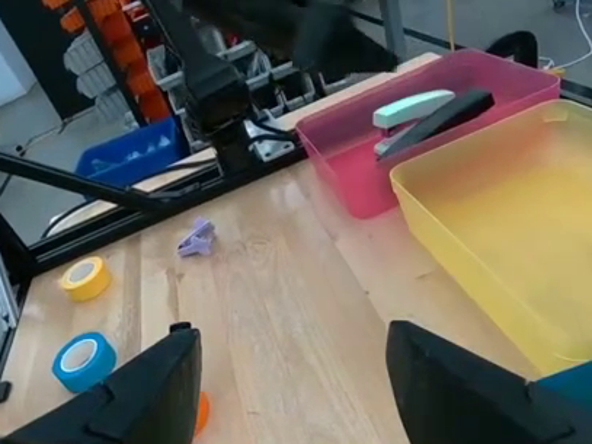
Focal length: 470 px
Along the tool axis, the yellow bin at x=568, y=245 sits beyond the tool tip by 28.4 cm.
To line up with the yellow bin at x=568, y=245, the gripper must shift right.
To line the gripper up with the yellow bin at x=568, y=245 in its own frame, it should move 26.3 cm right and 7.2 cm down.
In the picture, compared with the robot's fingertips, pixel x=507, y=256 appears higher.
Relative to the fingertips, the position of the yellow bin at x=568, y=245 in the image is higher.
